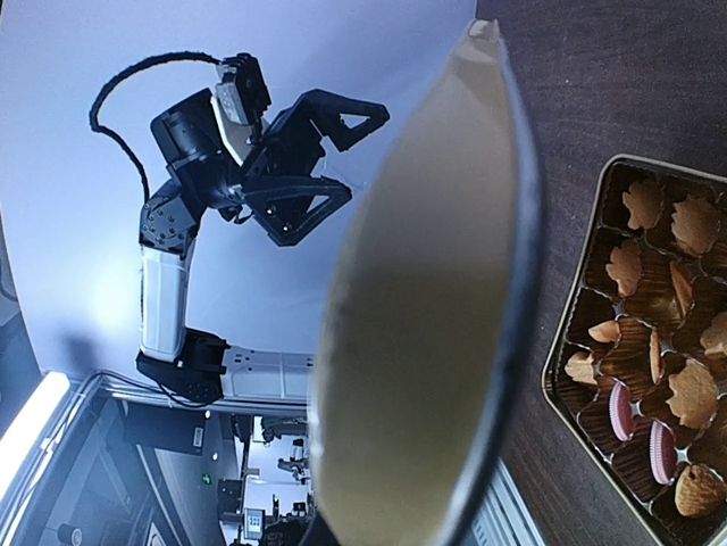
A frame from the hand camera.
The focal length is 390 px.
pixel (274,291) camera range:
29.1 inches.
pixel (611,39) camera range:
9.8 inches.
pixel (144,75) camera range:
20.9 inches.
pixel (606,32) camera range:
10.0 inches.
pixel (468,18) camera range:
22.6 inches.
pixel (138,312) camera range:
27.7 inches.
